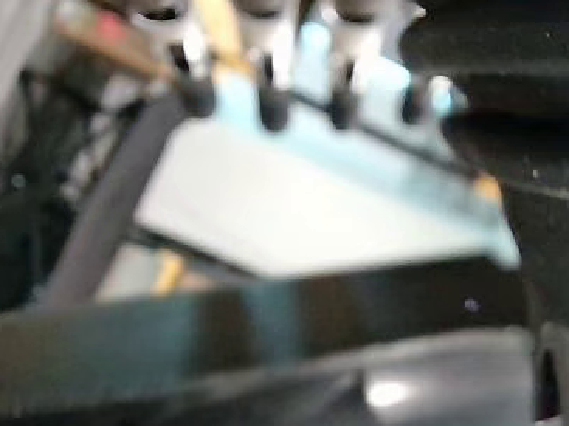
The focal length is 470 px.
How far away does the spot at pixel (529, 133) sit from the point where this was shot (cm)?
about 6.3 centimetres

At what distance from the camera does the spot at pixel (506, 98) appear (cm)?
about 6.6 centimetres

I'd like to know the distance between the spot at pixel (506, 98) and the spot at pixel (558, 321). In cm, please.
about 4.7 centimetres

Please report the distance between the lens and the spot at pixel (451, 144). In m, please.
about 0.080 metres

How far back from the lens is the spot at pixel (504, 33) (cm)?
about 5.5 centimetres

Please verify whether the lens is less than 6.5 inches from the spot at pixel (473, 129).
yes

